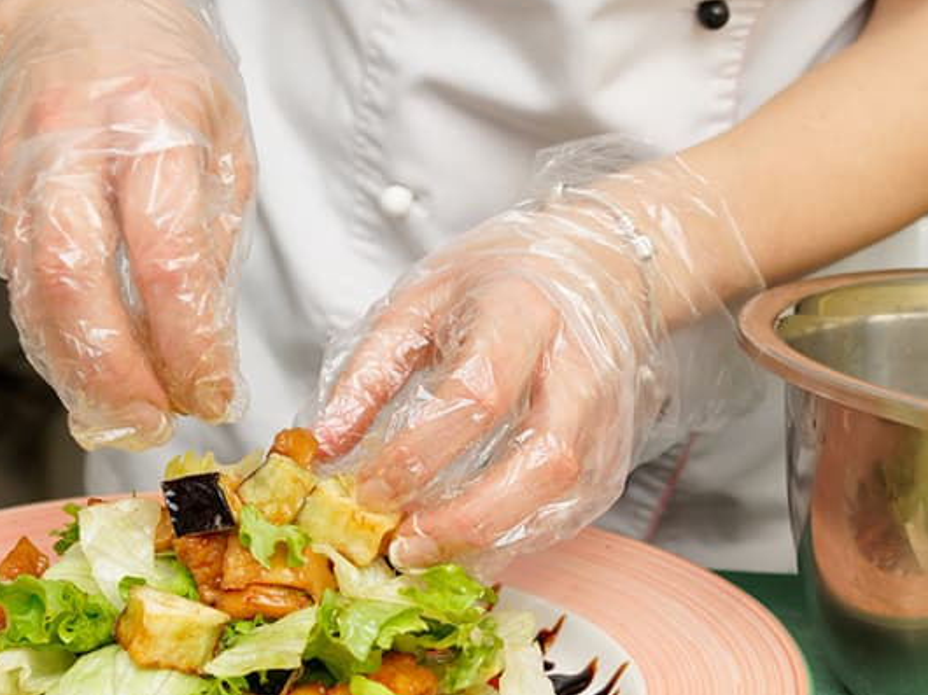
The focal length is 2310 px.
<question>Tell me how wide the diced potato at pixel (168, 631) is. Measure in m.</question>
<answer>About 0.027m.</answer>
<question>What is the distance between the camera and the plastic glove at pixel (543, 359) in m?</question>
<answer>Close to 0.677m.</answer>
